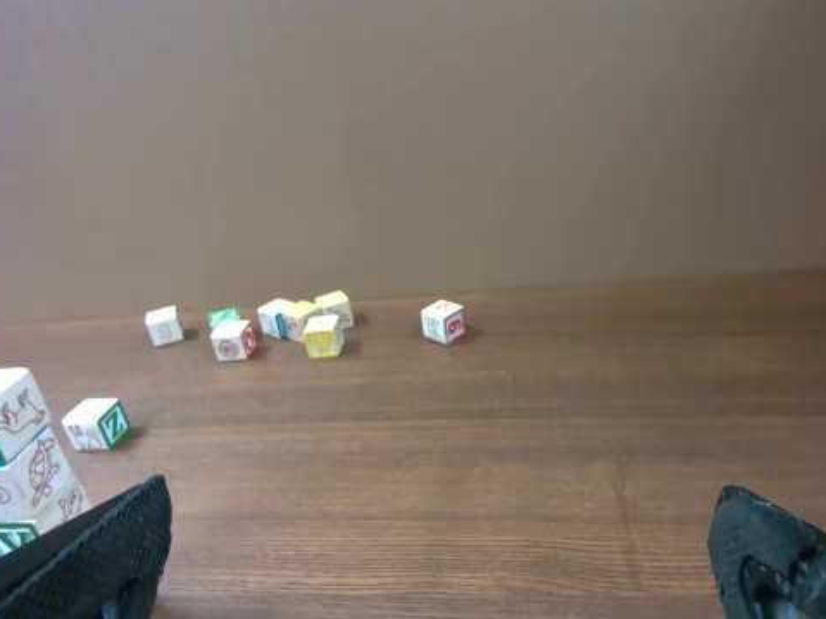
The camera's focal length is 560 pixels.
Fingertips: closer than 100 mm to the pale numbered cube at 7,492? Return a boolean.
False
